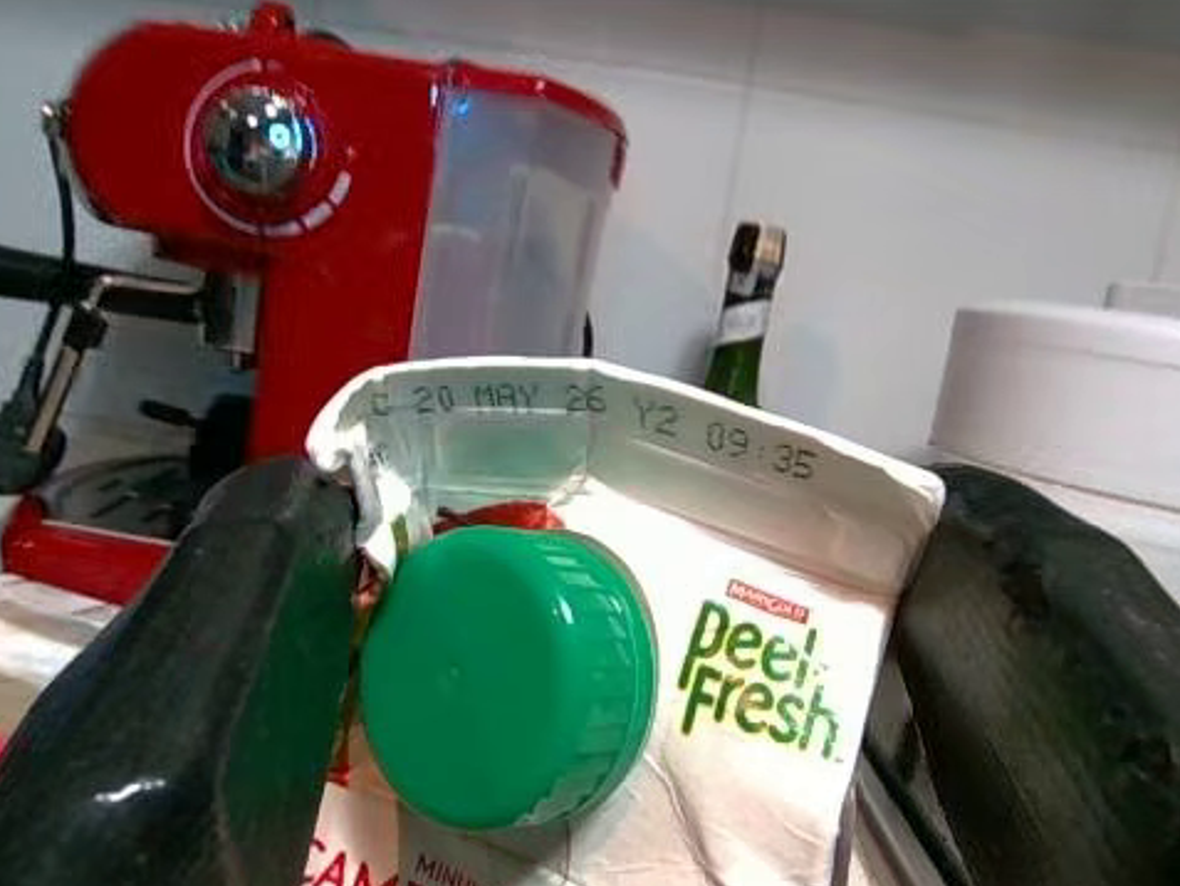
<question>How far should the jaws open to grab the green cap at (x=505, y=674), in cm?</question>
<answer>~2.7 centimeters.</answer>
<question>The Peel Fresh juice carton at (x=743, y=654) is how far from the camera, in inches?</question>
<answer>~3.6 inches.</answer>
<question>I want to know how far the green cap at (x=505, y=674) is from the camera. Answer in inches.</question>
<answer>~3.2 inches.</answer>
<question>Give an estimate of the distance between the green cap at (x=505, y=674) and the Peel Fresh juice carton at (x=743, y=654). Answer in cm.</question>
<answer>~2.4 centimeters.</answer>
